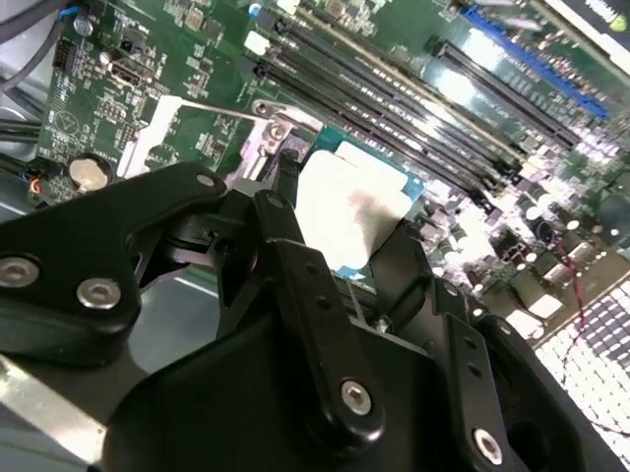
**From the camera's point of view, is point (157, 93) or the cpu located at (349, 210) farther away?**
Point (157, 93).

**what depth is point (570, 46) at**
12.4 cm.

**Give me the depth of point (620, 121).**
19.7 cm.

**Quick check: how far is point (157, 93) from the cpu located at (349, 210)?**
12.1 cm.

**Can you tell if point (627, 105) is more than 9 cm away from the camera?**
Yes.

